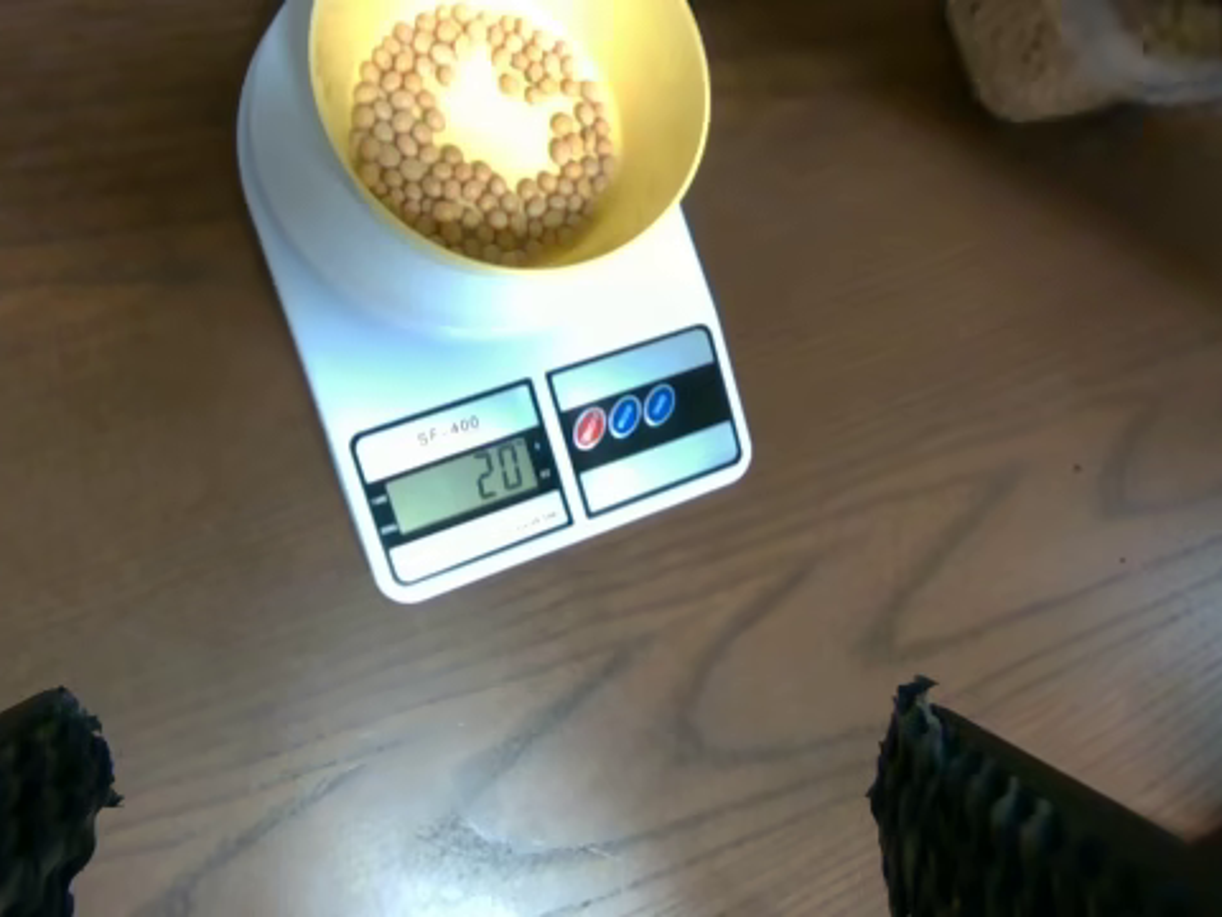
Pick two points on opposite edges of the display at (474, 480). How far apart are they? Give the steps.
Physical size ~ 5.1 cm
Opposite edges: (394, 508), (531, 461)
Apparent size = sqrt((531 - 394)**2 + (508 - 461)**2) = 145 px
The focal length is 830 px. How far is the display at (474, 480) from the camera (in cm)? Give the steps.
Distance from the camera = focal length * physical size / apparent size = 830 * 5.1 / 145 = 29.2 cm
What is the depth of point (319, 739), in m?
0.291
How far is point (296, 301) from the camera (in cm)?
27.7
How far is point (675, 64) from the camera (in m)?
0.254
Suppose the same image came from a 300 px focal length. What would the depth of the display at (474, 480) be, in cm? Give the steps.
Distance from the camera = focal length * physical size / apparent size = 300 * 5.1 / 145 = 10.6 cm
